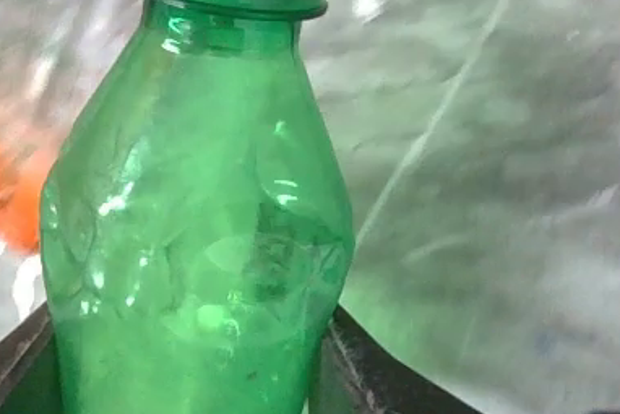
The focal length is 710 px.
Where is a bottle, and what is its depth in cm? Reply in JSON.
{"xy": [193, 211], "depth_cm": 10.5}
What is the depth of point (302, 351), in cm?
11.8
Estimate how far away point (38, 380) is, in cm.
10.3
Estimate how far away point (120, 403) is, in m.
0.115
